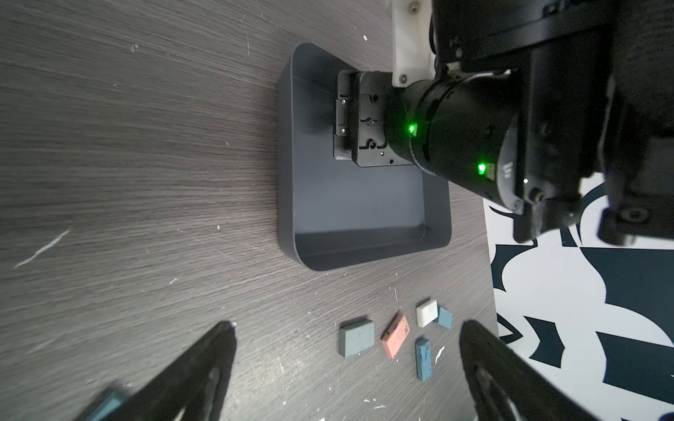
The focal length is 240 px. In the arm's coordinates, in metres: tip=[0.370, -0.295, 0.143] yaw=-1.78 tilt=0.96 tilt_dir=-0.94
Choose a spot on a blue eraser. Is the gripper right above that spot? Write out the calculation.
Blue eraser: pixel (424, 370)
Going straight down, the gripper lands at: (234, 295)
Gap right in the image: about 0.267 m
Gap up in the image: about -0.126 m
Image right, in the arm's axes = (cos(yaw), sin(yaw)) = (cos(-1.78), sin(-1.78)) = (-0.208, -0.978)
Image up, in the arm's axes = (-sin(yaw), cos(yaw)) = (0.978, -0.208)
Move = gap right * image right + gap up * image up = 0.267 * (-0.208, -0.978) + (-0.126) * (0.978, -0.208) = (-0.179, -0.235) m
Target = tip + move = (0.370, -0.295) + (-0.179, -0.235) = (0.191, -0.530) m
Length of the move = sqrt((-0.179)^2 + (-0.235)^2) = 0.295 m
Lined up (within 0.02 m)? 0.295 >= 0.02, so no
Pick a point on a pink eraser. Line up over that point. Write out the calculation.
Pink eraser: pixel (398, 329)
Going straight down, the gripper lands at: (234, 295)
Gap right in the image: about 0.205 m
Gap up in the image: about -0.063 m
Image right, in the arm's axes = (cos(yaw), sin(yaw)) = (cos(-1.78), sin(-1.78)) = (-0.208, -0.978)
Image up, in the arm's axes = (-sin(yaw), cos(yaw)) = (0.978, -0.208)
Move = gap right * image right + gap up * image up = 0.205 * (-0.208, -0.978) + (-0.063) * (0.978, -0.208) = (-0.104, -0.187) m
Target = tip + move = (0.370, -0.295) + (-0.104, -0.187) = (0.266, -0.482) m
Length of the move = sqrt((-0.104)^2 + (-0.187)^2) = 0.214 m
Lined up to begin with (within 0.02 m)? 0.214 >= 0.02, so no
